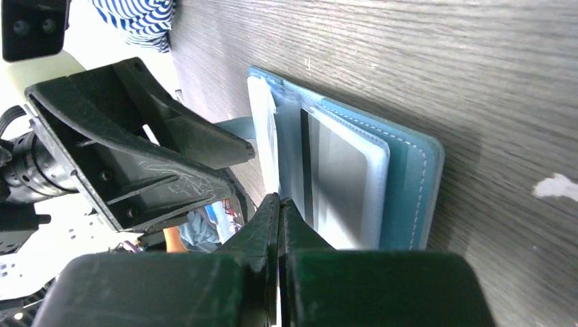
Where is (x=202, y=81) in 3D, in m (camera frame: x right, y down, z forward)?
(-0.104, -0.108, 0.371)

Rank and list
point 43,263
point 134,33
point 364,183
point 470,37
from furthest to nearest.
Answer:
point 43,263, point 134,33, point 364,183, point 470,37

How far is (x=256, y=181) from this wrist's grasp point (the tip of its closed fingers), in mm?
159

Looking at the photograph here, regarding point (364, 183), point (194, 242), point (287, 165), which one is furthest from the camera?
point (194, 242)

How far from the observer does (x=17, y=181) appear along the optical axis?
0.704ft

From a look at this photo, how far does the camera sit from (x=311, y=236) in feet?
0.301

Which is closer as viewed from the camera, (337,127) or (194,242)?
(337,127)

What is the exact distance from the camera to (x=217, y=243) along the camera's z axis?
100.3cm

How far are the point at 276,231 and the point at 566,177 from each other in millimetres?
75

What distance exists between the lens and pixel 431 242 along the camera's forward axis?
107 millimetres

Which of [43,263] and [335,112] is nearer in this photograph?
[335,112]

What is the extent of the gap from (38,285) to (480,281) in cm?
51.5

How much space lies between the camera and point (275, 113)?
155 mm

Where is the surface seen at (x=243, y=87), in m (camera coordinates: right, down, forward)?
(-0.033, -0.064, 0.236)

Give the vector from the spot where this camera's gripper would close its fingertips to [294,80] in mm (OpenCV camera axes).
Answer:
(8, -64, 8)

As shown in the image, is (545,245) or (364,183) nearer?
(545,245)

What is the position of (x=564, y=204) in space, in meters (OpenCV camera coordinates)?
(0.063, 0.008, 0.065)

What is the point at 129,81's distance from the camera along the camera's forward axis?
0.714ft

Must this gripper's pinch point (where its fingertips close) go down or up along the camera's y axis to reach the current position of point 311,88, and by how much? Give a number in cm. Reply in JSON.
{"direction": "up", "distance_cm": 5.7}

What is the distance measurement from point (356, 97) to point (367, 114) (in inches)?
0.41

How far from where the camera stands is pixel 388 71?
98 millimetres

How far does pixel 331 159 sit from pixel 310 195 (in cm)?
3.9

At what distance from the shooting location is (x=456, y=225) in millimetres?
94

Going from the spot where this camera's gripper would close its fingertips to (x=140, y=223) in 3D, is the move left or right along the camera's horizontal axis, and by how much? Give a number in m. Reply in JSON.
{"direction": "left", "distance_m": 0.093}

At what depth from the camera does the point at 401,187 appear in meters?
0.099

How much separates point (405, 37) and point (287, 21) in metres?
0.072
